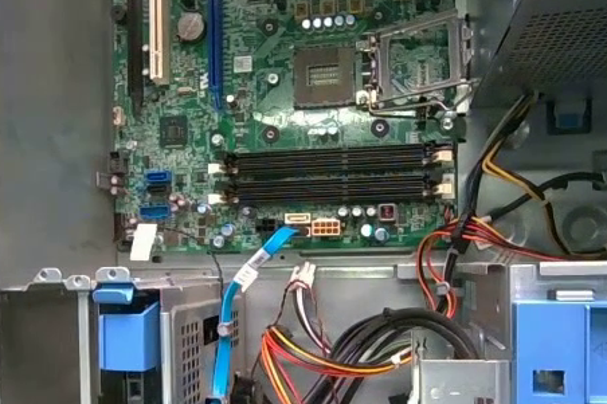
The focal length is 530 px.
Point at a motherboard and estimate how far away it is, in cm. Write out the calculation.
Pixel: (288, 75)
Endpoints: (114, 98), (455, 98)
Apparent size = 455 − 114 = 341 px
Actual size ≈ 24.4 cm
Distance from the camera = focal length × actual size / apparent size = 530 × 24.4 / 341 = 37.9 cm
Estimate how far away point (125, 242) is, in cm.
39.5
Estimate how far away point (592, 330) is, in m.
0.199
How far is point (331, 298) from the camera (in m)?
0.376
